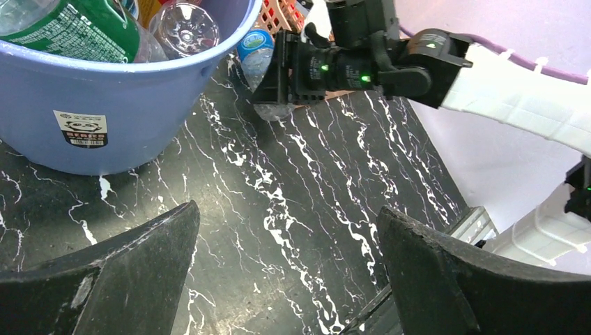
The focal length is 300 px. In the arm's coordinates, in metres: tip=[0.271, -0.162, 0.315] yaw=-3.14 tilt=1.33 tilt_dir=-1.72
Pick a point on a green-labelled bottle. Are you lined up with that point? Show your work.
Green-labelled bottle: at (77, 28)
Where the gripper would land if lowered straight down: (169, 264)
Offset right in the picture ≈ -0.109 m
Offset up in the picture ≈ 0.082 m
Picture right, in the arm's axes = (cos(yaw), sin(yaw)) = (cos(-3.14), sin(-3.14)) = (-1.000, -0.002)
Picture up, in the arm's axes = (-sin(yaw), cos(yaw)) = (0.002, -1.000)
Move = offset right × picture right + offset up × picture up = -0.109 × (-1.000, -0.002) + 0.082 × (0.002, -1.000) = (0.109, -0.082) m
Goal = tip + move = (0.271, -0.162) + (0.109, -0.082) = (0.380, -0.244) m
Distance to move = √(0.109² + (-0.082)²) = 0.136 m
Lined up (within 0.02 m)? 0.136 ≥ 0.02, so no
